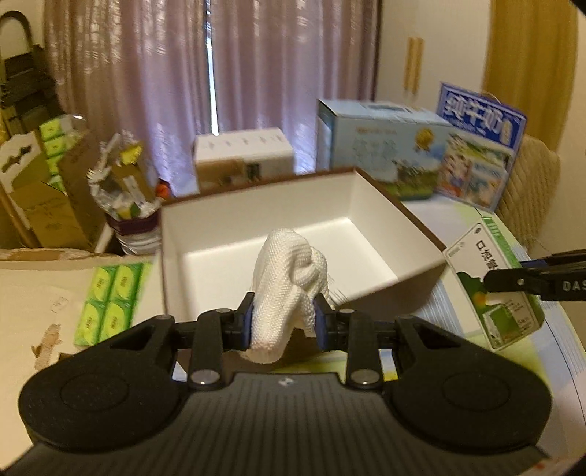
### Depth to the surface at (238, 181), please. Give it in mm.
Maybe 477 millimeters.

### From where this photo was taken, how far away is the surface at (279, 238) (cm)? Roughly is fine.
Roughly 14 centimeters.

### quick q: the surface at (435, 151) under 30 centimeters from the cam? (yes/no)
no

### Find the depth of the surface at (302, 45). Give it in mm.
It's roughly 1152 millimeters from the lens.

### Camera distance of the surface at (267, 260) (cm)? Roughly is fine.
I'd estimate 14 centimeters.

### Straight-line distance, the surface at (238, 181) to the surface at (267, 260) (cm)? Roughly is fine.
Approximately 36 centimeters.

